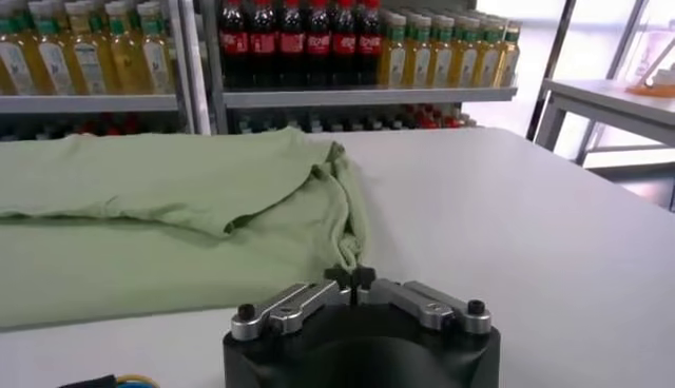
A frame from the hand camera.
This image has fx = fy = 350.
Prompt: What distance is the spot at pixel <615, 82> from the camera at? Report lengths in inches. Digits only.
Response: 36.6

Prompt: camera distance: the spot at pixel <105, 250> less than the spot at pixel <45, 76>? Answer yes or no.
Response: yes

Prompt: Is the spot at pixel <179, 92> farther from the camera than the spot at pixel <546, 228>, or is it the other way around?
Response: spot at pixel <179, 92>

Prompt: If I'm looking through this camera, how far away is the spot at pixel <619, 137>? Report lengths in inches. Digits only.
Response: 82.8

